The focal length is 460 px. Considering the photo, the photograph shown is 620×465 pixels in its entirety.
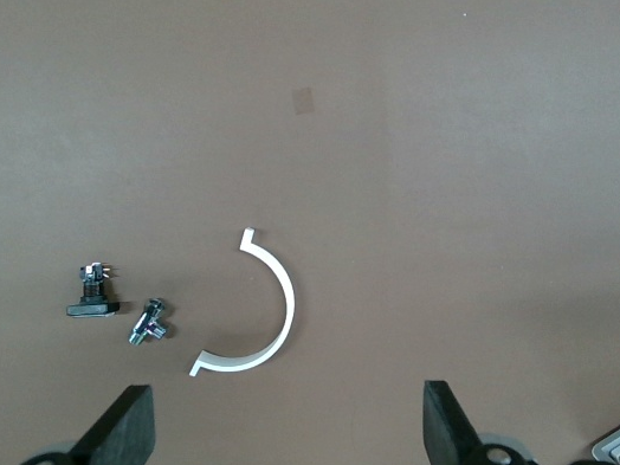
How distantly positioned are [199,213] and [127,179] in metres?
0.10

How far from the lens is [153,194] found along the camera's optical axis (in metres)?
0.56

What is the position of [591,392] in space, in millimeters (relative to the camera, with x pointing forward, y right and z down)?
(566, 352, 200)

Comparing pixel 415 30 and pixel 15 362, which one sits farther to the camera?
pixel 15 362

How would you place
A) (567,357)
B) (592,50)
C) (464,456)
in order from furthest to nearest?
(567,357) → (592,50) → (464,456)

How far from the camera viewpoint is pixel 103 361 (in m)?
0.59

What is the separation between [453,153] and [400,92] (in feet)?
0.32

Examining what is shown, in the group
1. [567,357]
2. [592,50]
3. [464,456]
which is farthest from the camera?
[567,357]

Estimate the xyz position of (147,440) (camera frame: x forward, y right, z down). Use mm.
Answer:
(149, -52, 67)

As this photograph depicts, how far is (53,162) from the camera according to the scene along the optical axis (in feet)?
1.86

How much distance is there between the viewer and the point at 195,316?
0.58m

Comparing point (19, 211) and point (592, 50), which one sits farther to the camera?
point (19, 211)

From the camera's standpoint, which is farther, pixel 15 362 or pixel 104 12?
pixel 15 362

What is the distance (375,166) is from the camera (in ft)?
1.80

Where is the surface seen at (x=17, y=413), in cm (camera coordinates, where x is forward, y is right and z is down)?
(60.2, -37.8, 23.4)

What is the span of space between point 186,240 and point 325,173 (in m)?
0.19

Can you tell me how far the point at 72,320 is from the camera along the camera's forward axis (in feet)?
1.92

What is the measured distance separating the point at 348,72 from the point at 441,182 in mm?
173

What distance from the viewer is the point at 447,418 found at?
12.3cm

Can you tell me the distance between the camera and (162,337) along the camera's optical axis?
1.912 feet

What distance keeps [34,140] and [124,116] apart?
0.12 metres

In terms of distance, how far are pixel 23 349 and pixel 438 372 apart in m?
0.53

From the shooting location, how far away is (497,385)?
571 millimetres
